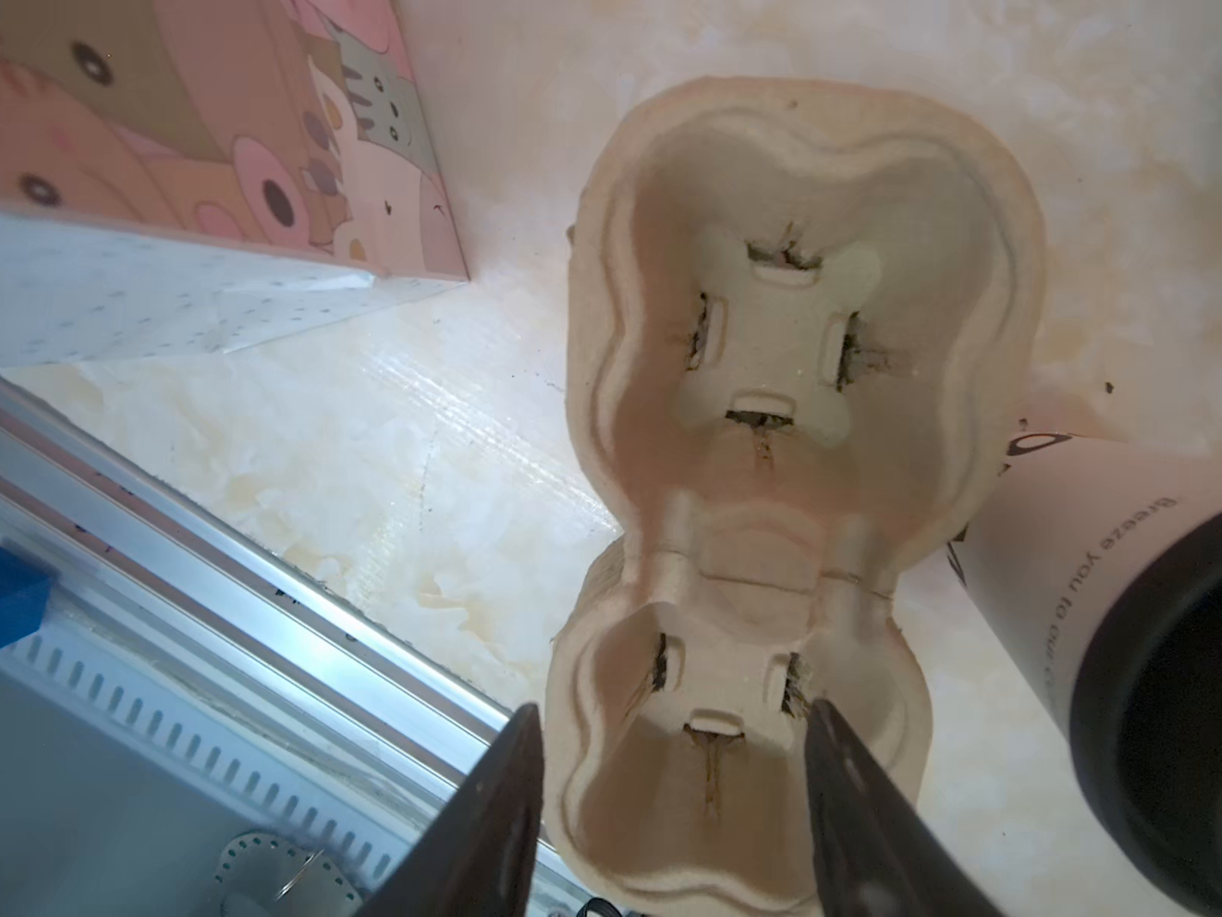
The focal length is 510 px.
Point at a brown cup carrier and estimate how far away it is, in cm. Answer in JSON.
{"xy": [804, 272], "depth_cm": 15.6}
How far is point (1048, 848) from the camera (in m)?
0.229
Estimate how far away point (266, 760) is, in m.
0.254
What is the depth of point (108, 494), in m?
0.234
